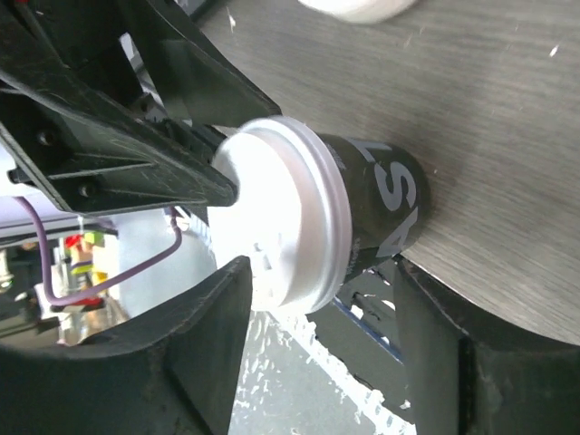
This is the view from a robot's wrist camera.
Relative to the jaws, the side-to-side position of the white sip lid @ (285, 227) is 1.4 centimetres left.
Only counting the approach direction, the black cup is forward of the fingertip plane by 5.2 centimetres.
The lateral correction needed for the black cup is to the right.
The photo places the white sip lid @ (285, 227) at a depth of 14.8 centimetres.
